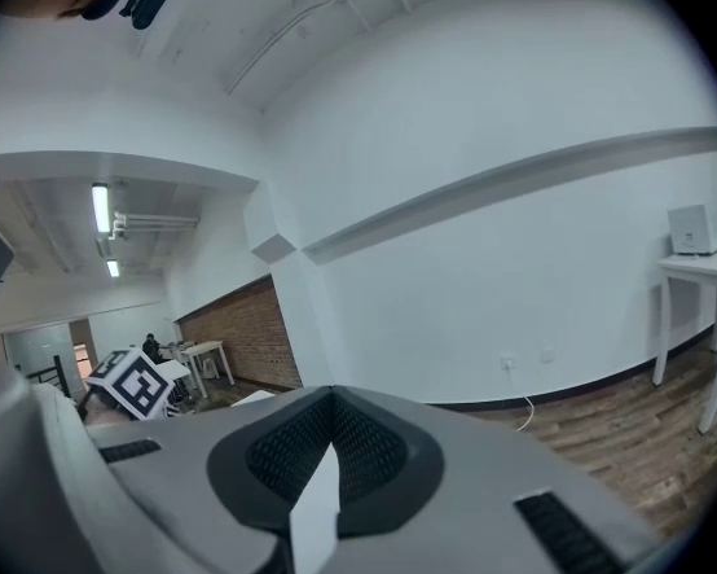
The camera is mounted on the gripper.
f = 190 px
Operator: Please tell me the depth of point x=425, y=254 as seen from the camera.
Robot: 114.3 centimetres
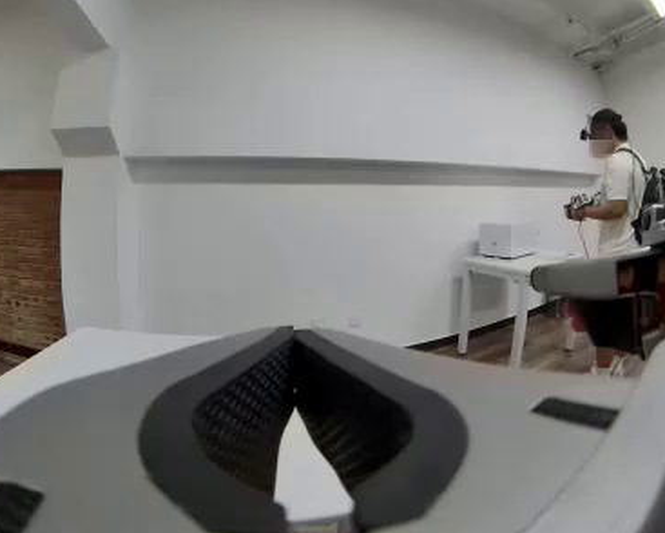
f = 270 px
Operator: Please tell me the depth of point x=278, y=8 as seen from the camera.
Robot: 120.3 centimetres
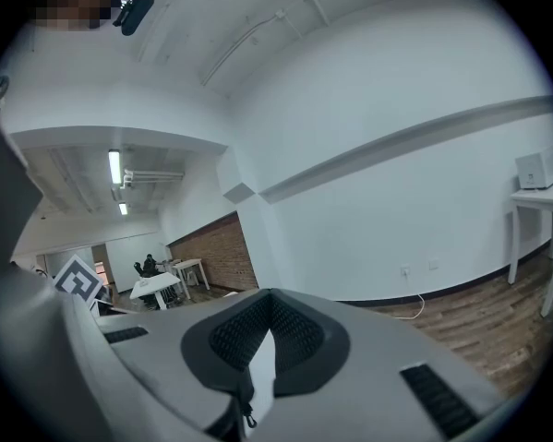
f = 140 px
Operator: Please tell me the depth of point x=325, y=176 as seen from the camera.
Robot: 116.0 centimetres
